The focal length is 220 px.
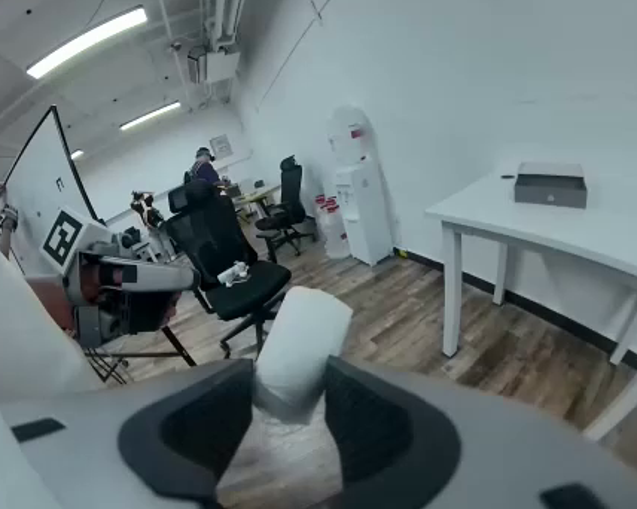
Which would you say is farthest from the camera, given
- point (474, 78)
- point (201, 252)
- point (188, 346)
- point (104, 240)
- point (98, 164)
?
point (98, 164)

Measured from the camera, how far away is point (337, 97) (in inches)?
62.33

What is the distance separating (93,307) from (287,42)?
2546mm

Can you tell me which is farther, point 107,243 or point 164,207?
point 164,207

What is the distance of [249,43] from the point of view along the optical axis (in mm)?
2221

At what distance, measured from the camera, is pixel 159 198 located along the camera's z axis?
3.796m

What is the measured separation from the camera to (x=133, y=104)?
2.643 m

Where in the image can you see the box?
(552, 189)

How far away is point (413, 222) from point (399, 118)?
703mm

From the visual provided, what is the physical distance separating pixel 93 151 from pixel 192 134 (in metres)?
2.097

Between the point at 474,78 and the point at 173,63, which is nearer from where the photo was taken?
the point at 474,78

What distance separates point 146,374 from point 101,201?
4.082m

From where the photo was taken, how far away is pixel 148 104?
2.814 metres

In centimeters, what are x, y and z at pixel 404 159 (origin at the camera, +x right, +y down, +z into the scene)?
(56.2, -60.4, 136.9)

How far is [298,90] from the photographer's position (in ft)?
6.385

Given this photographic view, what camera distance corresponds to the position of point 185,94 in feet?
9.670

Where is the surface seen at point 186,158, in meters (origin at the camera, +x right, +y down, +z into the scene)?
(-2.616, -1.951, 3.856)

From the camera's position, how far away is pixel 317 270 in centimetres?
202.8
